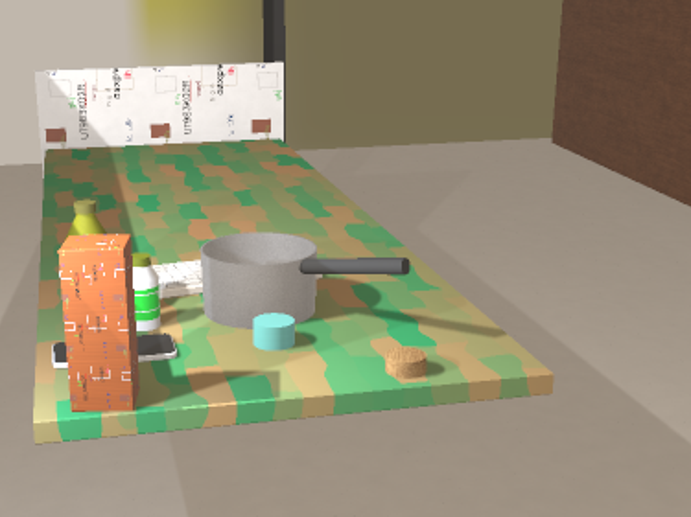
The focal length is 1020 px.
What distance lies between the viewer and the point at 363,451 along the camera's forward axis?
2.473 metres

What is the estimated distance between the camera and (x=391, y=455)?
2458mm

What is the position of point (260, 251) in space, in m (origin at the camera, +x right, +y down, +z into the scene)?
(-0.131, -0.011, 1.569)

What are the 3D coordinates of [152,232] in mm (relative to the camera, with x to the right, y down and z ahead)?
(-364, -49, 1908)

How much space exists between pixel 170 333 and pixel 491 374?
442 millimetres

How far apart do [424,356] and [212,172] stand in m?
1.247

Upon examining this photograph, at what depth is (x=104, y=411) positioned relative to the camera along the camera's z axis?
116.9 centimetres

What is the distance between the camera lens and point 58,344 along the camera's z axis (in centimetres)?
134.2

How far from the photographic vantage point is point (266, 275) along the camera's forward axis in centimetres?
140.9

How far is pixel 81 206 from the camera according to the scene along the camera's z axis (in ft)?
4.587

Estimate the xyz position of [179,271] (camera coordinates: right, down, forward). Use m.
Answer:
(-0.268, 0.020, 1.637)

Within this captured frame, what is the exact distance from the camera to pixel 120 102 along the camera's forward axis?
269.7 cm

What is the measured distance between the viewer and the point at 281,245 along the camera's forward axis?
1.562 metres

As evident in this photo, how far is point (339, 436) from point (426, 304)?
3.537ft

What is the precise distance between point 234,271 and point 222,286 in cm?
3.4

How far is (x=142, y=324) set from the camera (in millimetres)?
1416
